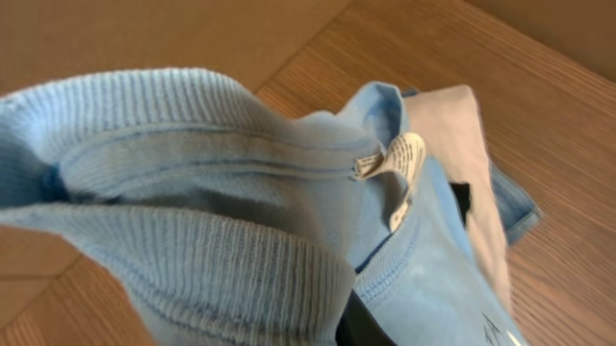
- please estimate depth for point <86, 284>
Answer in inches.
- Around 13.8 inches.
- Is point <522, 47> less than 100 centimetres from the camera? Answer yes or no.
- Yes.
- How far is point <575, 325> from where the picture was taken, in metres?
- Around 0.301 metres.
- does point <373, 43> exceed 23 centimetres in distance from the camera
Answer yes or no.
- Yes.
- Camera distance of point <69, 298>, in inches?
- Around 13.6 inches.
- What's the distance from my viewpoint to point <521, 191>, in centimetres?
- Around 30.7 centimetres.
